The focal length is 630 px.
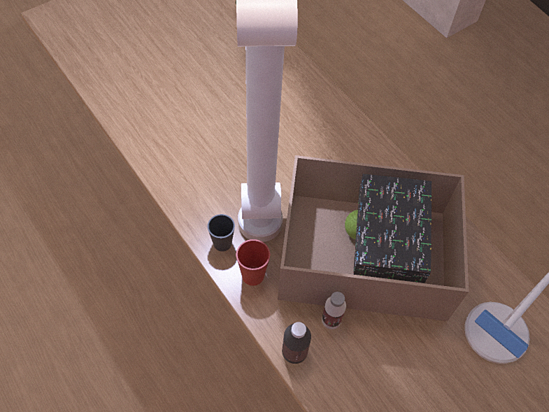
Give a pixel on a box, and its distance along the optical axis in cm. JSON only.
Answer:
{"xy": [394, 229], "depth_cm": 140.2}

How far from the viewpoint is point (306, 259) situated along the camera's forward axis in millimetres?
1539

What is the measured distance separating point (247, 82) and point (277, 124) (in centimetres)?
12.7

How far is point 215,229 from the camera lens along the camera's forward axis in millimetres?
1535

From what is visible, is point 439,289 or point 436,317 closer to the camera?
point 439,289

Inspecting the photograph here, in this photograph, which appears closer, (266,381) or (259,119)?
(259,119)

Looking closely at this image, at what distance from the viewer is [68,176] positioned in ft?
9.088

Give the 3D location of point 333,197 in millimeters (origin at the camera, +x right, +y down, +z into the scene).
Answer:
(153, -22, 1619)

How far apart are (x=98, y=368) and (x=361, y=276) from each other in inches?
54.30

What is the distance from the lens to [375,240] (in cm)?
138.8

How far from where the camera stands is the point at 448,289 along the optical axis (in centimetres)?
132.8

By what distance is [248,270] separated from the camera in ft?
4.615

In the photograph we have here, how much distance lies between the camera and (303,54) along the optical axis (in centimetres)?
190.3

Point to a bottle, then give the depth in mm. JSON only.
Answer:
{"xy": [296, 343], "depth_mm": 1313}

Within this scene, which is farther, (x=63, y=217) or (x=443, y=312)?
(x=63, y=217)

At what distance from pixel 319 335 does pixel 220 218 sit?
36.0cm

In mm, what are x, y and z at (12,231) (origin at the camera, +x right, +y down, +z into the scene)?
(-1092, 108, 2618)

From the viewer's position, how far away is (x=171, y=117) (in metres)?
1.760

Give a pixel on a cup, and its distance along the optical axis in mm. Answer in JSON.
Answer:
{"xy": [252, 259], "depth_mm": 1500}

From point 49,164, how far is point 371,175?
5.956 feet
